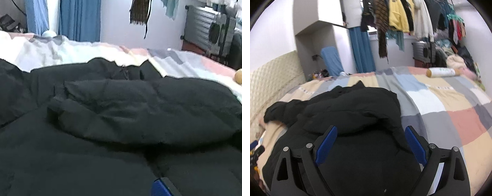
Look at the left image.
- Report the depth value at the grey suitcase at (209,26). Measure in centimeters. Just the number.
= 180.3
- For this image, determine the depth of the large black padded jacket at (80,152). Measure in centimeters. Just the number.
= 28.9
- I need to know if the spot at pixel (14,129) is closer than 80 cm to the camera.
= yes
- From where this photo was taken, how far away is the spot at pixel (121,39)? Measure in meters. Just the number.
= 2.237
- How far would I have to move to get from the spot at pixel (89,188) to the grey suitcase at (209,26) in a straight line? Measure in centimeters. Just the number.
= 195.1
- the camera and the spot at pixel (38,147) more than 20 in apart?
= no
